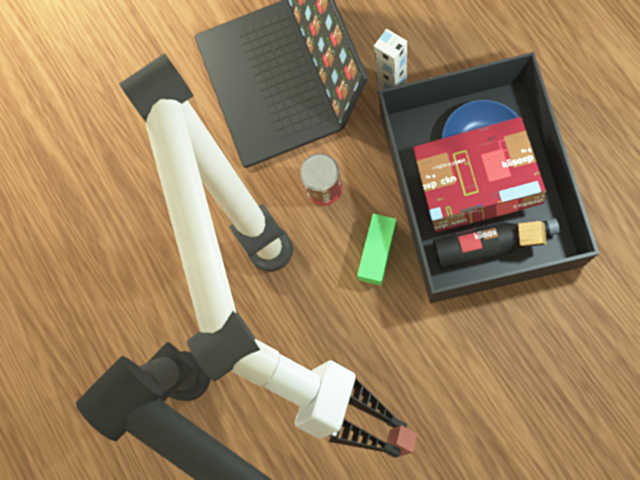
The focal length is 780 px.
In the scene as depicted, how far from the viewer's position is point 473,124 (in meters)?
1.570

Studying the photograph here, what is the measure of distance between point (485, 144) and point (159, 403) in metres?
0.794

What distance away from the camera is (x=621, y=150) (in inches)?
60.52

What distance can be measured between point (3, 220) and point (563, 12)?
48.63 inches

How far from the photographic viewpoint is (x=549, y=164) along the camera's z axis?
153.7cm

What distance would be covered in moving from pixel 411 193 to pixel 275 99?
343 millimetres

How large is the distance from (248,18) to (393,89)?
0.392m

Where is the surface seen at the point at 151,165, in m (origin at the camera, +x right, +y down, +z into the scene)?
(-0.349, -0.154, 1.627)

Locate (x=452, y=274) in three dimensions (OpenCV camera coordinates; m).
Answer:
(0.255, 0.066, 1.511)

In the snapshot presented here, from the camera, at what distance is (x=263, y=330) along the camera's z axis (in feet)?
5.001

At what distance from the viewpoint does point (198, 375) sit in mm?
1481

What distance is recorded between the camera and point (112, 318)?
1559 millimetres

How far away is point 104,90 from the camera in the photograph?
1677 millimetres

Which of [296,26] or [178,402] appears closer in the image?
[178,402]

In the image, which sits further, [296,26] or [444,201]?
[296,26]

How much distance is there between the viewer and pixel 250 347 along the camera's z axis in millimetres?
1017

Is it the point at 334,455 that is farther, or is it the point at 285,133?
the point at 285,133
